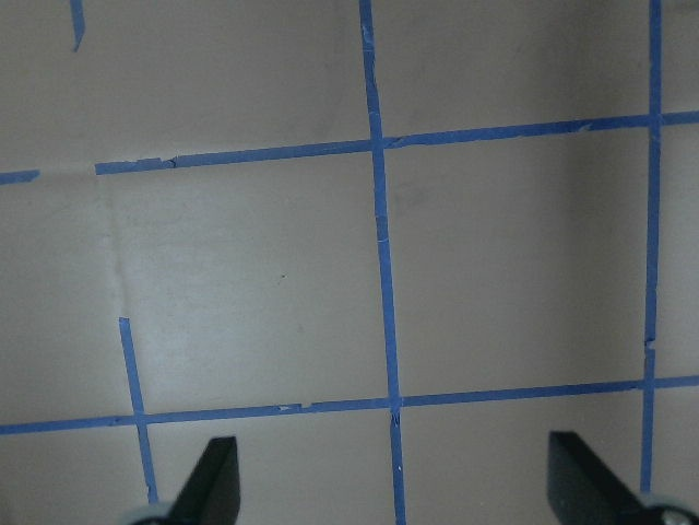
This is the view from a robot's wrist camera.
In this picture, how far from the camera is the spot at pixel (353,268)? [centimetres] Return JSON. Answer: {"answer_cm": 45.8}
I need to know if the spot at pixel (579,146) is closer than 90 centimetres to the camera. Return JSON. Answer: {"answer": true}
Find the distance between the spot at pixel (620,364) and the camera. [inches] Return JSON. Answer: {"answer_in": 18.5}
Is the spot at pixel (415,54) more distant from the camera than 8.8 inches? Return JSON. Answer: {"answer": true}
